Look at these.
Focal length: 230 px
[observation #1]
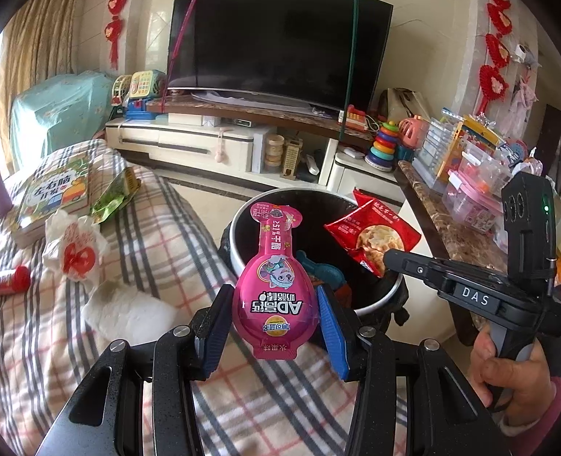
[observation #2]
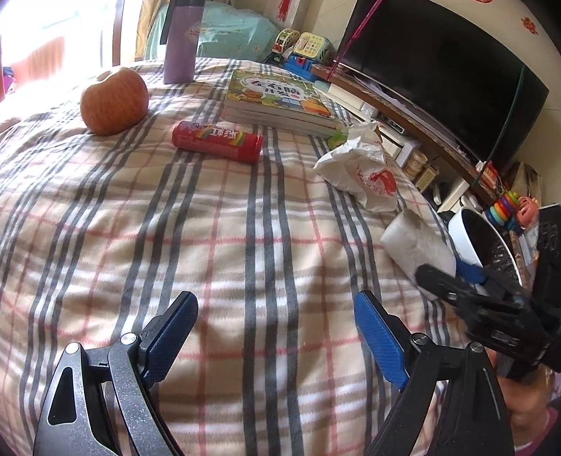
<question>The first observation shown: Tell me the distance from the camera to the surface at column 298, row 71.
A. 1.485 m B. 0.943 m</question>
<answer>B. 0.943 m</answer>
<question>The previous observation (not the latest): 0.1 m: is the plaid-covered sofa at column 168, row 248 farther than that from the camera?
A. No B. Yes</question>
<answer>B. Yes</answer>
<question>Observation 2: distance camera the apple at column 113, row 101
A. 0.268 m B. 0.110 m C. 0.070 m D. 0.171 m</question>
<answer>D. 0.171 m</answer>
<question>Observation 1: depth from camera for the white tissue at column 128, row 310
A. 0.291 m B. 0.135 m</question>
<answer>B. 0.135 m</answer>
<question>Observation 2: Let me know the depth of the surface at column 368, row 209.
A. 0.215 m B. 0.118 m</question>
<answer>A. 0.215 m</answer>
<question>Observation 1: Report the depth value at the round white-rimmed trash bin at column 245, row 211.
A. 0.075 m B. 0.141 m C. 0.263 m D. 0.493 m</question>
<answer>C. 0.263 m</answer>
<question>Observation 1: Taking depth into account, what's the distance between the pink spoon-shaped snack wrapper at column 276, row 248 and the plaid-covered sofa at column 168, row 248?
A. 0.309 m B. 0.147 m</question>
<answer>B. 0.147 m</answer>
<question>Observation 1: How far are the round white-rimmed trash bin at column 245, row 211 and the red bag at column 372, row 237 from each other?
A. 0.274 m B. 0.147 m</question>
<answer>B. 0.147 m</answer>
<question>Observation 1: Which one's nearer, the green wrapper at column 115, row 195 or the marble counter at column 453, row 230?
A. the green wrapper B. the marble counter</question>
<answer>A. the green wrapper</answer>
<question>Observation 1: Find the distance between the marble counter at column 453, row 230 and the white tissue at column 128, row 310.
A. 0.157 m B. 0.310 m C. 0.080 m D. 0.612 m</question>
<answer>D. 0.612 m</answer>
